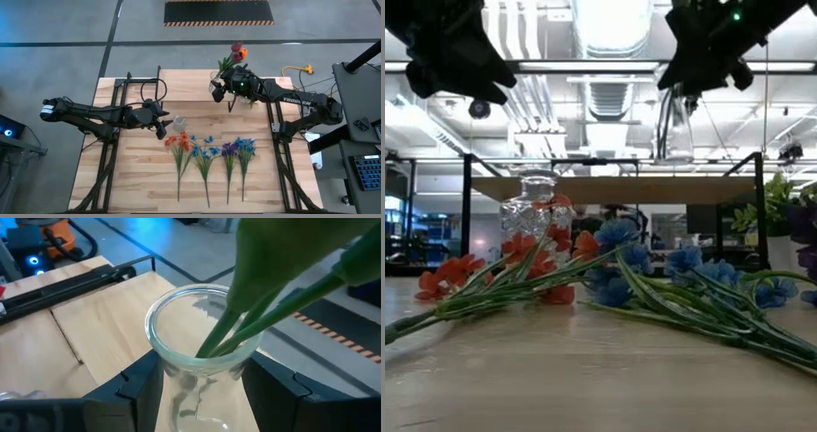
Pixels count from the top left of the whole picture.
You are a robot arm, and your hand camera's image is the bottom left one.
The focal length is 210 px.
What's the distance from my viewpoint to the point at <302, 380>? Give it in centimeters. 6.9 centimeters.
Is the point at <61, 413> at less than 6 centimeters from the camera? Yes.
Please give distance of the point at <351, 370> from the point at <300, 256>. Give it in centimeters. 184.0 centimeters.
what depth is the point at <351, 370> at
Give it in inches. 58.0 inches.
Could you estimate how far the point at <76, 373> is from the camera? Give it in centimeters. 40.8 centimeters.
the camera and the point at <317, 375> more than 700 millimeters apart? Yes.
